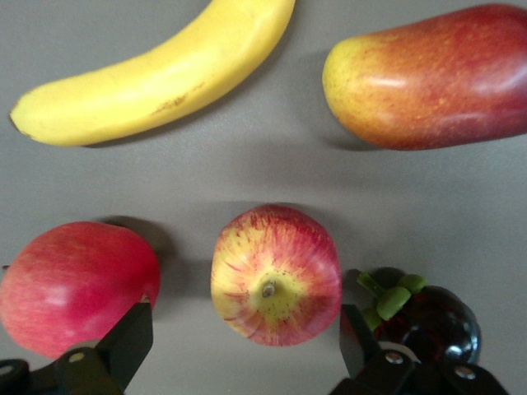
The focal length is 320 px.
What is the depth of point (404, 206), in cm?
20.5
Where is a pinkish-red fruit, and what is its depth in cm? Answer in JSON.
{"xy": [76, 284], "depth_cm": 14.9}
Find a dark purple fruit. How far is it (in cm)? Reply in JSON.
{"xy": [427, 322], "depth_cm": 17.0}
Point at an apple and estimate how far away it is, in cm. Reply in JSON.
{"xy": [275, 275], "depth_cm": 15.2}
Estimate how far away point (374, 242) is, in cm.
21.0
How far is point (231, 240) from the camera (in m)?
0.15
